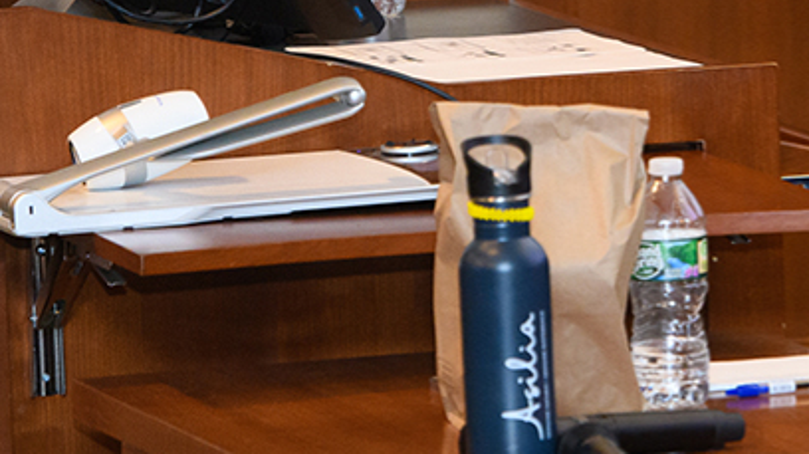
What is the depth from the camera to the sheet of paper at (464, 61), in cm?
728.9
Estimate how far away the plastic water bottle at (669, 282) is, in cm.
667.3
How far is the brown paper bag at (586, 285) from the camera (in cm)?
655.9
